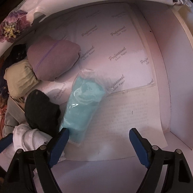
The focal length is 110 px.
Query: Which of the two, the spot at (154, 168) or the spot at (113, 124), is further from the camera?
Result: the spot at (113, 124)
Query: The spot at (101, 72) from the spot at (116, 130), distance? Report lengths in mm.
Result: around 112 mm
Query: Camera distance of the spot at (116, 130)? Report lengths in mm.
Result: around 171 mm
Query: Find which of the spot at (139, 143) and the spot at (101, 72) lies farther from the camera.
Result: the spot at (101, 72)
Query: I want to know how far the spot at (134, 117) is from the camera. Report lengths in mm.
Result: around 163 mm
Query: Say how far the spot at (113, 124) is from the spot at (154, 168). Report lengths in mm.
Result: around 134 mm
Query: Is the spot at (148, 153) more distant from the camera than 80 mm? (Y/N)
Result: N
